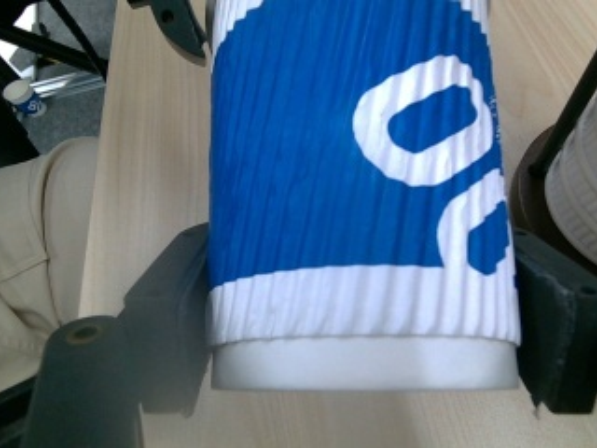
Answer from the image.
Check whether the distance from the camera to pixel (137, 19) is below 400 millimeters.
yep
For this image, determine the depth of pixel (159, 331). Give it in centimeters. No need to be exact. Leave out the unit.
6
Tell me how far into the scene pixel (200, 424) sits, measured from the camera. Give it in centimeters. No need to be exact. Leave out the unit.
16
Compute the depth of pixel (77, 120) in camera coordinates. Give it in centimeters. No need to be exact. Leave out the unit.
123
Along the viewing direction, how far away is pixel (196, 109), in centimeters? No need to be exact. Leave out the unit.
25
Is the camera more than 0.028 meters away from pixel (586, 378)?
yep
